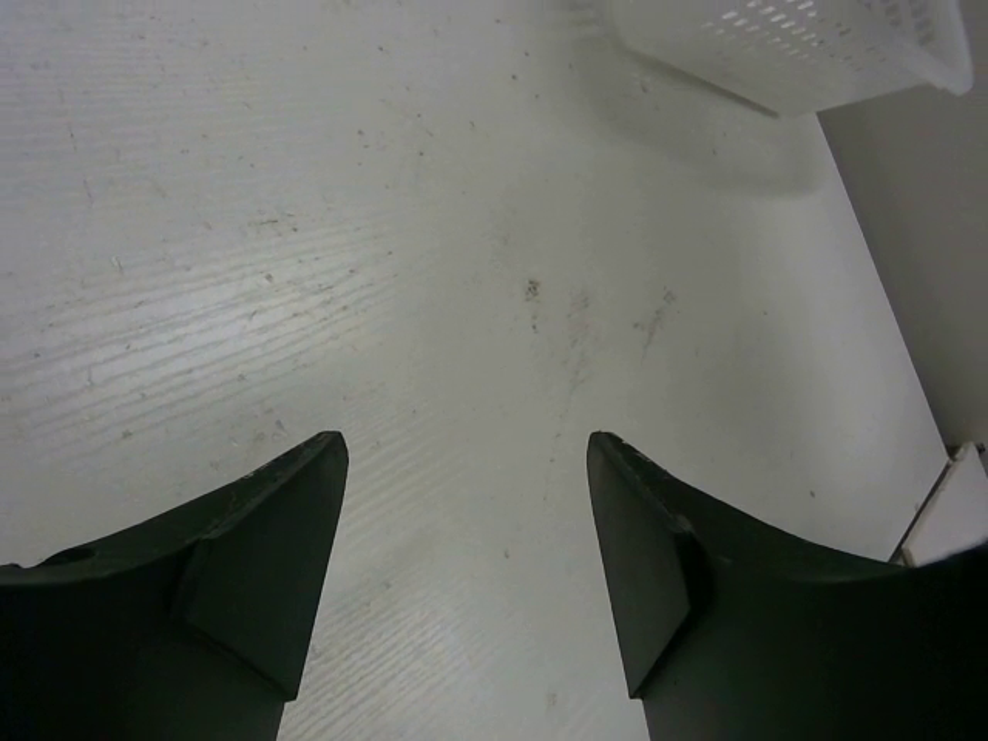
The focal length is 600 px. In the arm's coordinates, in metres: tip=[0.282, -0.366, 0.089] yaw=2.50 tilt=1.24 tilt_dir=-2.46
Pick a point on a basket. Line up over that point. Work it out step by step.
Basket: pixel (791, 54)
Where the gripper would land: (345, 475)
Offset right in the image: about 0.212 m
Offset up in the image: about 0.236 m
Image right, in the arm's axes = (cos(yaw), sin(yaw)) = (cos(2.50), sin(2.50)) = (-0.801, 0.598)
Image up, in the arm's axes = (-sin(yaw), cos(yaw)) = (-0.598, -0.801)
Move = offset right * image right + offset up * image up = 0.212 * (-0.801, 0.598) + 0.236 * (-0.598, -0.801) = (-0.311, -0.062) m
Target = tip + move = (0.282, -0.366) + (-0.311, -0.062) = (-0.029, -0.428) m
Distance to move = sqrt((-0.311)^2 + (-0.062)^2) = 0.317 m
Lined up to begin with (within 0.02 m)? 0.317 >= 0.02, so no
